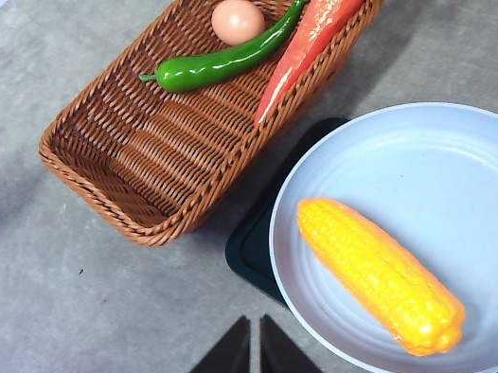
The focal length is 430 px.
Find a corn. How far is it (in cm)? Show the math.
Pixel: (382, 275)
Edge pixels: (301, 201), (454, 345)
Apparent size = sqrt((454 - 301)^2 + (345 - 201)^2) = 210 px
Real size: about 13.7 cm
Depth = focal length * real size / apparent size = 430 * 13.7 / 210 = 28.1 cm
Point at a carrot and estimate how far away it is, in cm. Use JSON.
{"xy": [307, 52], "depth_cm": 34.8}
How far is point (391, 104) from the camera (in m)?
0.369
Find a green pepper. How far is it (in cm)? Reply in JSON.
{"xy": [222, 62], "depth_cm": 40.2}
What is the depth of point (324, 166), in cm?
33.7
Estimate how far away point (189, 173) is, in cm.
38.7
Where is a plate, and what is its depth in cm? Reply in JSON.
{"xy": [472, 170], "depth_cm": 31.0}
